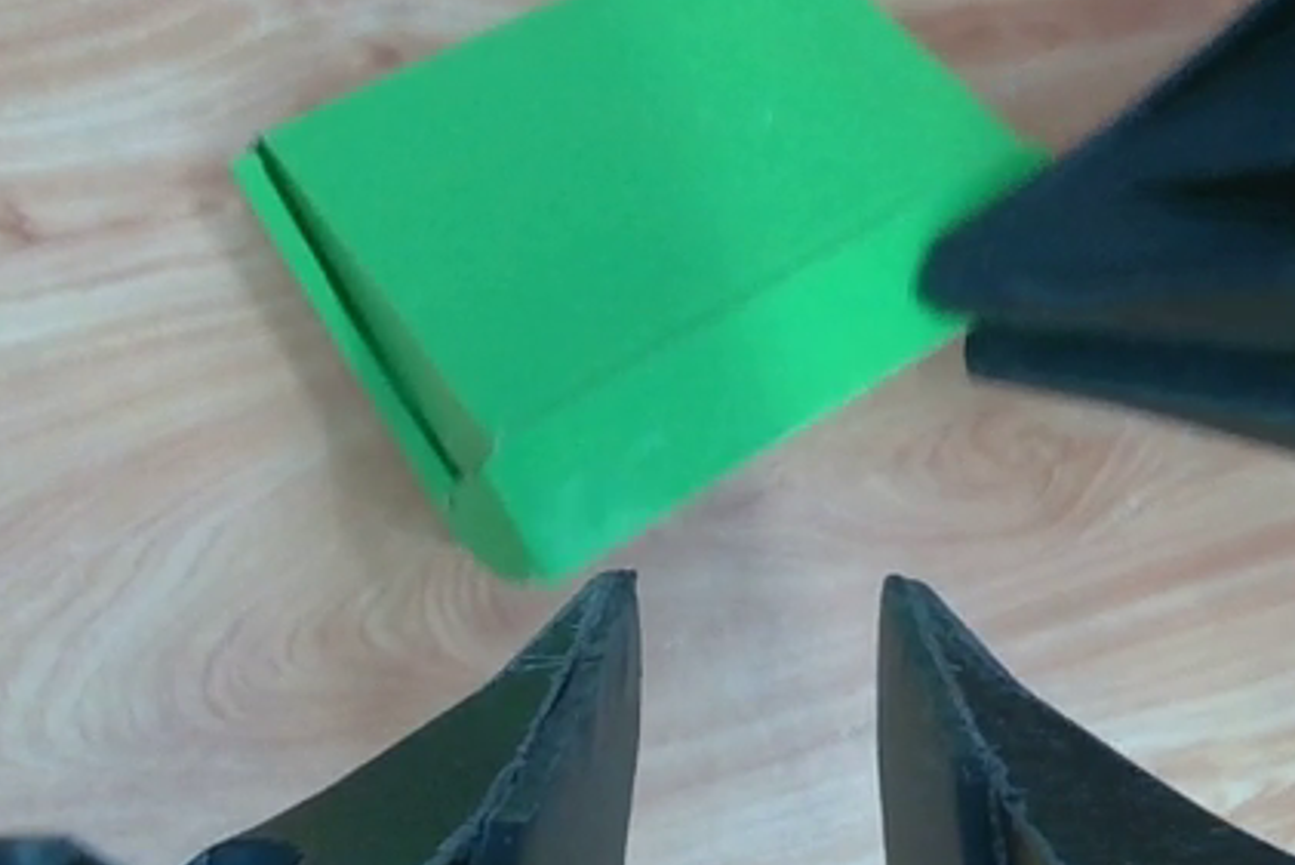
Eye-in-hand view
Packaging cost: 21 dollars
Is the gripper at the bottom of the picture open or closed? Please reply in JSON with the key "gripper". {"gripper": "open"}
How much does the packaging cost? The packaging costs 21 dollars.
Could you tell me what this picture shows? A green box sits on a light wood-grain surface, with two dark gripper fingers at the bottom and another dark, pointed tool reaching in from the right.
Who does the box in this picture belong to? I can't tell who owns the box from the photo.
check: width of the box at x=625, y=281 < 5.7 cm? no
